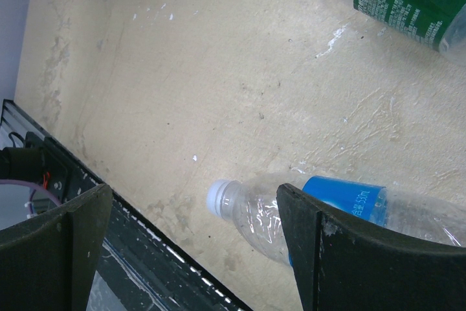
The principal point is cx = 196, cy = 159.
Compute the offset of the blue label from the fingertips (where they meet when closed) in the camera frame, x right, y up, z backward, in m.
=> (0.087, -0.005, -0.006)
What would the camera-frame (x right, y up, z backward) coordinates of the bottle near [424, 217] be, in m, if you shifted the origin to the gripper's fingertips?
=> (0.142, -0.020, -0.020)
